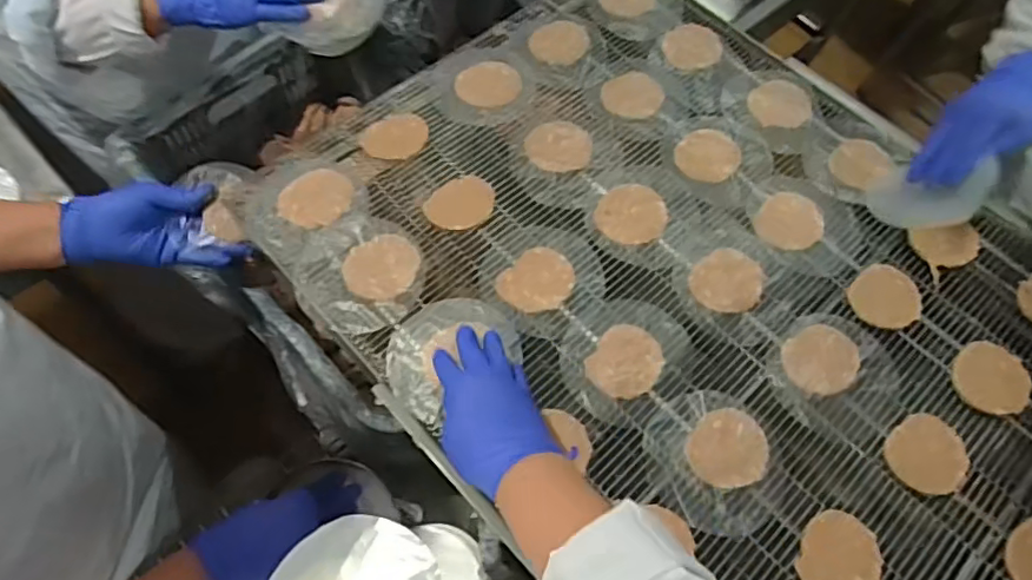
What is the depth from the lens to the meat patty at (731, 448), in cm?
57.7
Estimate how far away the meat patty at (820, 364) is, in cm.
62.2
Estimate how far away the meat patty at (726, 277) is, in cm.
65.4
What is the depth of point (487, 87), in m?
0.757
